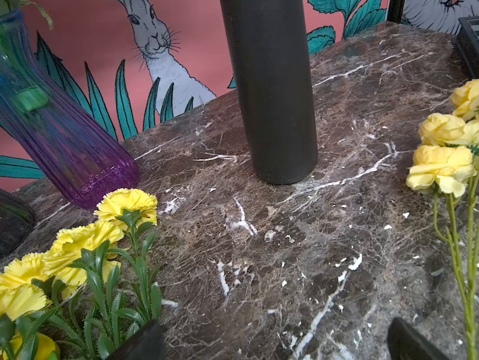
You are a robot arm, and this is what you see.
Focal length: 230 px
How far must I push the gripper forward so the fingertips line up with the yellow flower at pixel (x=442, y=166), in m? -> It's 0.168 metres.
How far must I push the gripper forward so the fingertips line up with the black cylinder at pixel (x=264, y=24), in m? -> It's 0.180 metres.
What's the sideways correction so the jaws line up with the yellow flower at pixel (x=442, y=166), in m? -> About 0.178 metres right.
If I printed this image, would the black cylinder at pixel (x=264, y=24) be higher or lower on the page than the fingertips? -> In the image, the black cylinder at pixel (x=264, y=24) appears higher than the fingertips.
